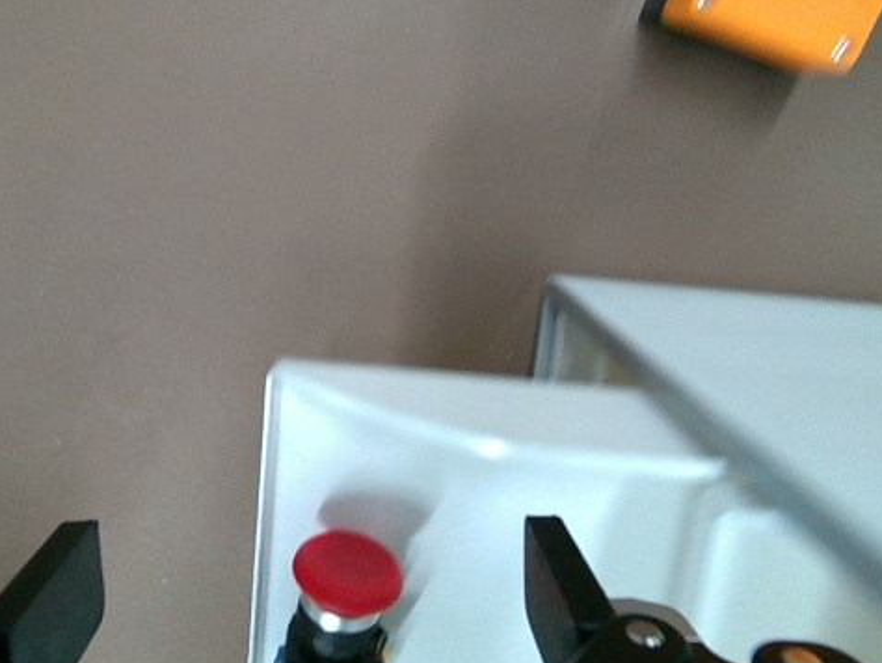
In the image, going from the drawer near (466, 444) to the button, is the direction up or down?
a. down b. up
a. down
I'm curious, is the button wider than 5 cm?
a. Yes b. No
b. No
